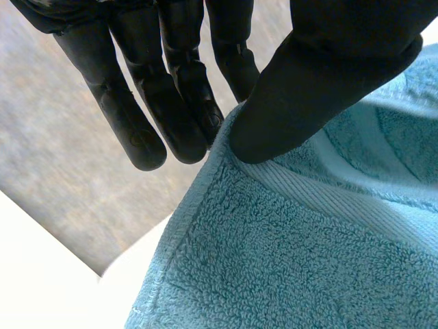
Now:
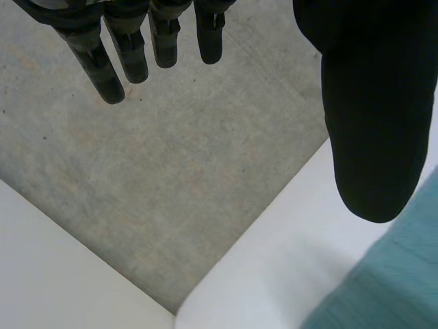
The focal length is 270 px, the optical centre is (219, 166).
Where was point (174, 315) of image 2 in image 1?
[99, 276]
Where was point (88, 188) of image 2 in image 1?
[22, 138]
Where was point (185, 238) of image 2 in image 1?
[121, 204]
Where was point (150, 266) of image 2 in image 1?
[81, 227]
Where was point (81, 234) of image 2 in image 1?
[7, 185]
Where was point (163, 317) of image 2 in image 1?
[87, 277]
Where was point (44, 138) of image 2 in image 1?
out of view
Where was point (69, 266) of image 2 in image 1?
out of view
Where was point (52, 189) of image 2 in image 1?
out of view
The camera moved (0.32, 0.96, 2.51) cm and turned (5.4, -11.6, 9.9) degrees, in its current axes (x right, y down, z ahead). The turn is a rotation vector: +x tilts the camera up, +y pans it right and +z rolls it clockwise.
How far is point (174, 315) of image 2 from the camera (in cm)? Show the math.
Same point in image 1: (99, 276)
Lens distortion: small
Corrected for the turn = (99, 276) rotated by (-5.4, 11.6, -9.9) degrees = (178, 314)
Shift in x = 178 - 174 = 4 px, too small to triangulate
Depth by eye: about 61.5 cm
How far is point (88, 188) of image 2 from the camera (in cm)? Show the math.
Same point in image 1: (22, 138)
Lens distortion: small
Corrected for the turn = (22, 138) rotated by (-5.4, 11.6, -9.9) degrees = (96, 191)
Shift in x = 96 - 88 = 8 px, too small to triangulate
Depth by eye: about 58.8 cm
